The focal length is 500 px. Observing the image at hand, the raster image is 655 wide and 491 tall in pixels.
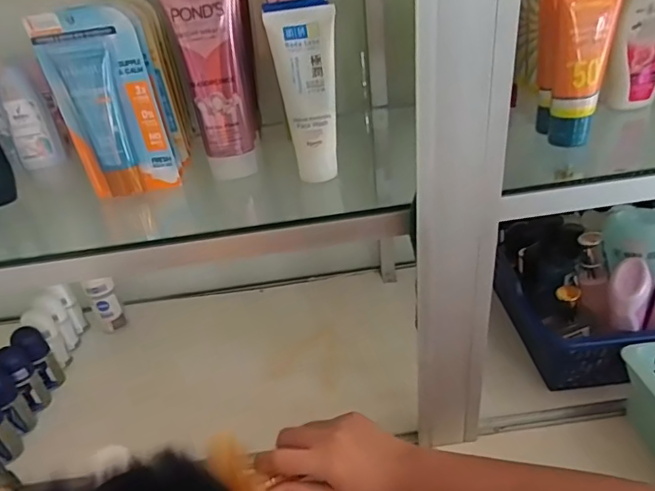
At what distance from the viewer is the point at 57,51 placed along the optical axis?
40.8 centimetres

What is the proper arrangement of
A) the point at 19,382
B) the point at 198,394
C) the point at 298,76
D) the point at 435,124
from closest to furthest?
the point at 435,124
the point at 298,76
the point at 19,382
the point at 198,394

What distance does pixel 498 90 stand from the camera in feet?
1.068

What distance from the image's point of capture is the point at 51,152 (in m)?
0.476

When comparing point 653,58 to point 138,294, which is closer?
point 653,58

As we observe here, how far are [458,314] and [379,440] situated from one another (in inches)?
5.25

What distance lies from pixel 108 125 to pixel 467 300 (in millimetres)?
330

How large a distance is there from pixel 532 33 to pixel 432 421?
37.0cm

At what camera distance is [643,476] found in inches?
17.86

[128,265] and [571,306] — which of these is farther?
[128,265]

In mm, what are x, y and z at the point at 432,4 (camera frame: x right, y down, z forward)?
(59, -134, 302)

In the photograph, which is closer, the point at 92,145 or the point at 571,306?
the point at 92,145

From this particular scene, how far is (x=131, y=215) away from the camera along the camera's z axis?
468 millimetres

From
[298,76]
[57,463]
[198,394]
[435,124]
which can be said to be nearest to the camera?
[435,124]

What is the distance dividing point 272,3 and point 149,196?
0.215 meters

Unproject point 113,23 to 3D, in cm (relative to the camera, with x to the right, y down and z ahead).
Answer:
(-16.5, -16.8, 40.9)

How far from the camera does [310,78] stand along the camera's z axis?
414mm

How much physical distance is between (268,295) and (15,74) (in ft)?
1.405

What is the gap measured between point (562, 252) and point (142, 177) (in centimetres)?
41.8

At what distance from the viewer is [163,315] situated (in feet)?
2.439

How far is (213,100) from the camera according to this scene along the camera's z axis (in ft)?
1.470

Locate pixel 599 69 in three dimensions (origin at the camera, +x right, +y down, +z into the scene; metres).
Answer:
(0.217, -0.138, 0.423)

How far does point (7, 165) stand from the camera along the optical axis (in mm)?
487
